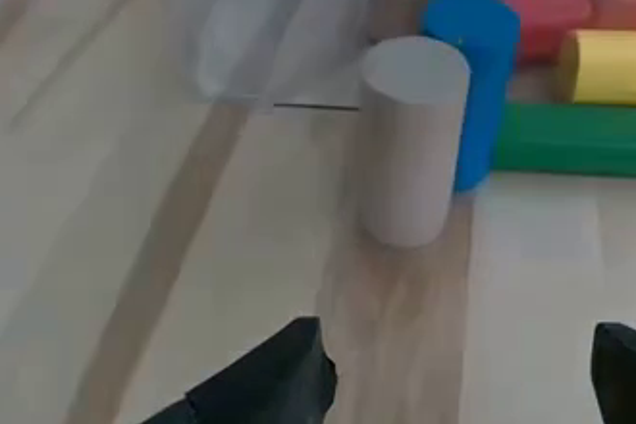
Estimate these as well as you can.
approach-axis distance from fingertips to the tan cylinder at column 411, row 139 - 0.07 meters
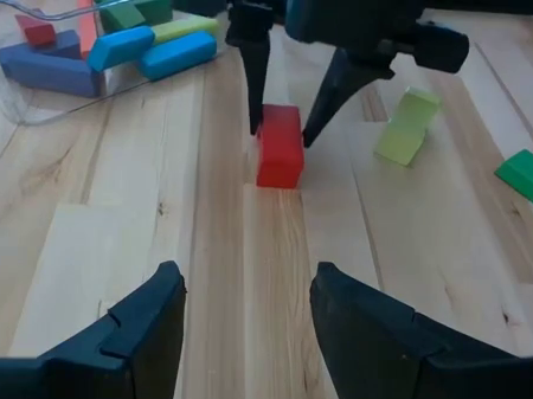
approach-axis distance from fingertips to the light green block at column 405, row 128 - 0.21 meters
